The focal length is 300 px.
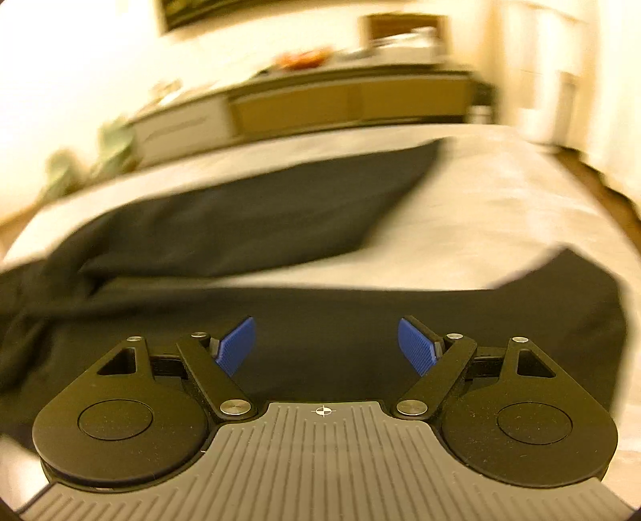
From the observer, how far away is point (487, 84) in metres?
1.282

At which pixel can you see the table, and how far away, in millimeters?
(501, 209), 286 millimeters

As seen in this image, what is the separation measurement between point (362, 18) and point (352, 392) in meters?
1.634

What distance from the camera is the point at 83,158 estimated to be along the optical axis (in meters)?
1.598

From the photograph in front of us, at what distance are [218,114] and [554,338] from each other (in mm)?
1454

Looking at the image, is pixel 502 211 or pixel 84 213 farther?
pixel 84 213

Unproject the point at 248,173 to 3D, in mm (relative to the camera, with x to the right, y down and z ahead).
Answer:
(-114, -121, 414)

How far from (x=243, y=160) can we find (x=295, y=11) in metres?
1.288

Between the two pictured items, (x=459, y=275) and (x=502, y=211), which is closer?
(x=459, y=275)

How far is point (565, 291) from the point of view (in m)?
0.197

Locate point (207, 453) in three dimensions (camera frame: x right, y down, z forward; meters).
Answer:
(-0.023, 0.038, 0.045)

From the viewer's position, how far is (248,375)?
0.609 feet

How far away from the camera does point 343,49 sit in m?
1.294

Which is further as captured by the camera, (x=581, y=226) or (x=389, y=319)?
(x=581, y=226)

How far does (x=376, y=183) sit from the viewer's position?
13.16 inches

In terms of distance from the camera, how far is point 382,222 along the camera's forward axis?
289 mm

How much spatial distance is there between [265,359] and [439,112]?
1.346 m

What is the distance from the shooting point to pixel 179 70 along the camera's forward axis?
130.1cm
